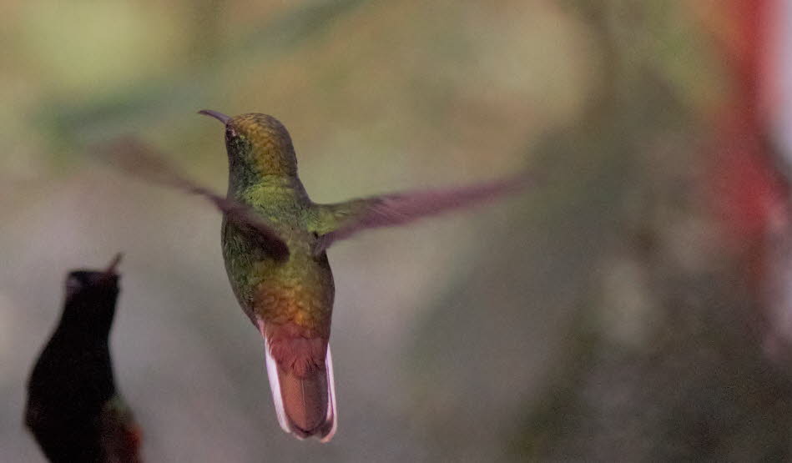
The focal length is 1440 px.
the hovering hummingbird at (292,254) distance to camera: 32 cm
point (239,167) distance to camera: 31 cm
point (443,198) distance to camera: 30 cm
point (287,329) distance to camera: 32 cm
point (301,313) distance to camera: 32 cm
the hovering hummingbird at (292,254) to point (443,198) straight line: 4 cm
